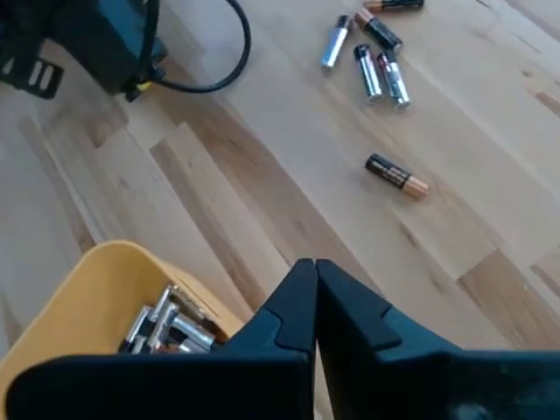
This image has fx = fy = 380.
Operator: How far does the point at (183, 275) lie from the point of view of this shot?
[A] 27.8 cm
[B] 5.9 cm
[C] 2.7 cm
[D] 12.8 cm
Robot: [A] 27.8 cm
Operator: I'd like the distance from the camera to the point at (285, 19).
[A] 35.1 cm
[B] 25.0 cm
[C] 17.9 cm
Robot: [A] 35.1 cm
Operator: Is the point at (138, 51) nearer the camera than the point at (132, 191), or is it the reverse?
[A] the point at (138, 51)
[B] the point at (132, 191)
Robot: [A] the point at (138, 51)
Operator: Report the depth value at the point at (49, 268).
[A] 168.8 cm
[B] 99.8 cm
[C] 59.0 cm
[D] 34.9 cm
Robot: [D] 34.9 cm
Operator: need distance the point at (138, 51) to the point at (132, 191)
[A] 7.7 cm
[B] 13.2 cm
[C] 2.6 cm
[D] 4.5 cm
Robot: [B] 13.2 cm
